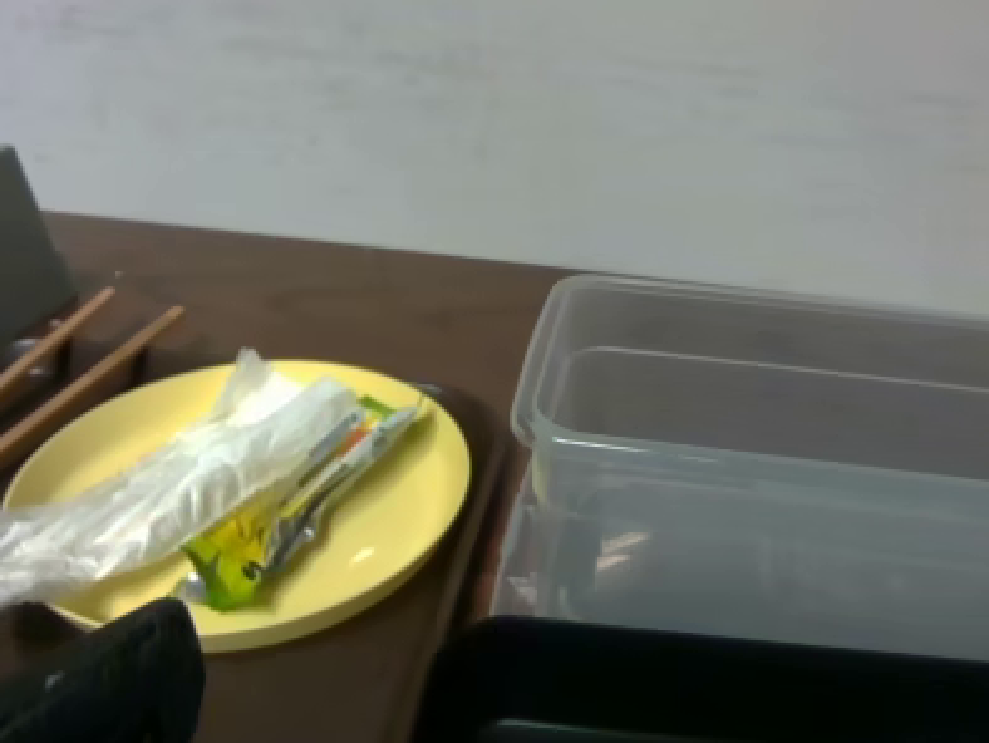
### How should I move, left or right, to get my gripper in line with the plate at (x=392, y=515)?
left

### I need the approach-axis distance from the fingertips to the plate. [m]
0.227 m

